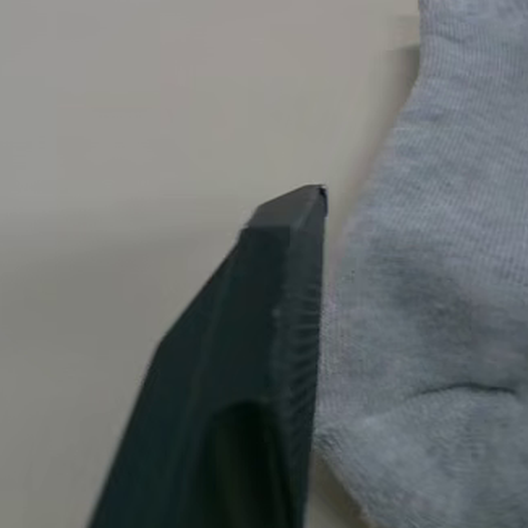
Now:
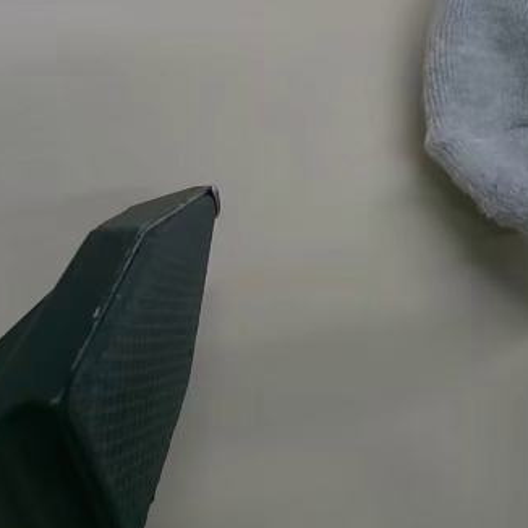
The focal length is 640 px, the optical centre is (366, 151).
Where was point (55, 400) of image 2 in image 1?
on the gripper
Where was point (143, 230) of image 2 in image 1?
on the gripper
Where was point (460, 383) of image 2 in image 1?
out of view
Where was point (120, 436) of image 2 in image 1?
on the gripper
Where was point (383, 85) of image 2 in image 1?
hidden
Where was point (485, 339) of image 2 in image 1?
out of view
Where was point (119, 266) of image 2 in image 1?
on the gripper
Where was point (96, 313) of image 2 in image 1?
on the gripper
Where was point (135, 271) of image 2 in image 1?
on the gripper
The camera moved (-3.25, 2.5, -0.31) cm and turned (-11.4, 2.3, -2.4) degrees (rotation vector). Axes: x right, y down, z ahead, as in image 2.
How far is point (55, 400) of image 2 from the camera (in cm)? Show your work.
In image 1: it moves with the camera, so can't triangulate
Estimated depth ≈ 5.5 cm
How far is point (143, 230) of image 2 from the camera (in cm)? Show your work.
In image 1: it moves with the camera, so can't triangulate
Estimated depth ≈ 7.3 cm
